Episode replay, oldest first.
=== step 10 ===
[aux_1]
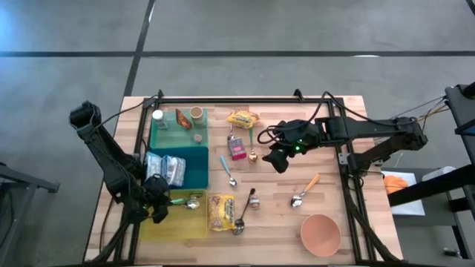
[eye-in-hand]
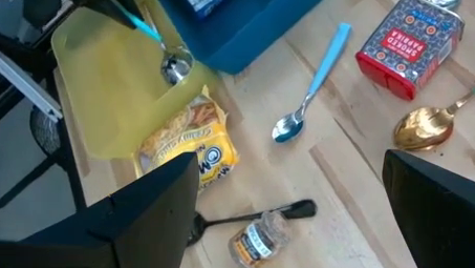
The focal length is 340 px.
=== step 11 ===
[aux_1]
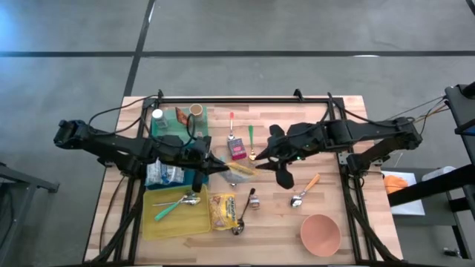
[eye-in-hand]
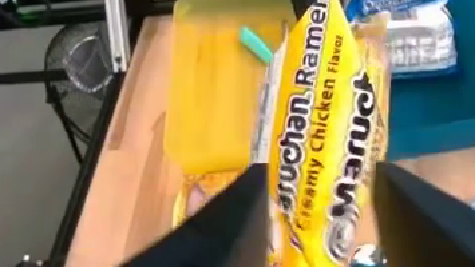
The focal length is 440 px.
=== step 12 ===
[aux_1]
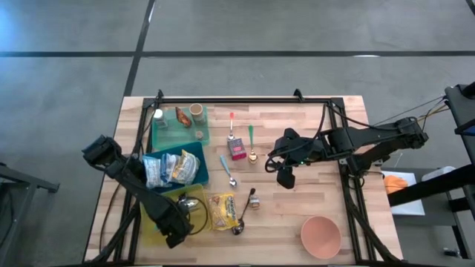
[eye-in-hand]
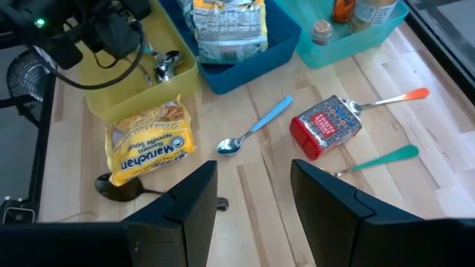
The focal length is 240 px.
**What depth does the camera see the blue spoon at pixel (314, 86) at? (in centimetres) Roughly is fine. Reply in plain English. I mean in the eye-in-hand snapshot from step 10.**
It's roughly 38 cm from the lens.

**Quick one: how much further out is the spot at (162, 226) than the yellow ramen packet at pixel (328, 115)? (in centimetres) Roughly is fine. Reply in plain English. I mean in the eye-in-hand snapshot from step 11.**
By about 35 cm.

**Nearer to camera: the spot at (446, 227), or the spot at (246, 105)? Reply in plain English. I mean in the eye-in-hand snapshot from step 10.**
The spot at (446, 227) is closer to the camera.

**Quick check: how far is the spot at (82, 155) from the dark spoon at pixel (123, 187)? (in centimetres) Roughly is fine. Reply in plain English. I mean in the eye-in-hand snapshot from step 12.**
I'd say 12 cm.

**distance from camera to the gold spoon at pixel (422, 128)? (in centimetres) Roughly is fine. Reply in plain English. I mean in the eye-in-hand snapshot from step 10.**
Its depth is about 30 cm.

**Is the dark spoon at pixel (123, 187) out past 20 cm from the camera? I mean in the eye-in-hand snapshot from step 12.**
yes

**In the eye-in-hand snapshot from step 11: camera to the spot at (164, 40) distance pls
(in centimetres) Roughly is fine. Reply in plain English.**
65 cm, roughly.

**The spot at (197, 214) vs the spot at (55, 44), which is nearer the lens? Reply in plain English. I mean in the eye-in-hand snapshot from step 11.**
The spot at (197, 214), I think.

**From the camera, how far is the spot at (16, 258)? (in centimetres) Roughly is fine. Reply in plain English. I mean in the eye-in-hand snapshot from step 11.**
It's about 150 cm away.

